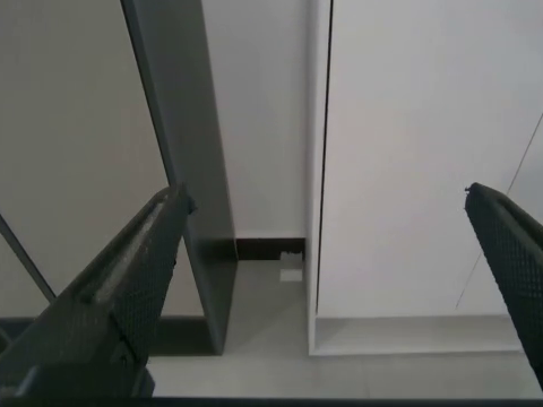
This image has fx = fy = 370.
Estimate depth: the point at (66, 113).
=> 29.5 centimetres
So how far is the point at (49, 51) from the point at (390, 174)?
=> 27.7 centimetres
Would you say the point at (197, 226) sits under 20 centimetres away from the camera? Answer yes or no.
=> no
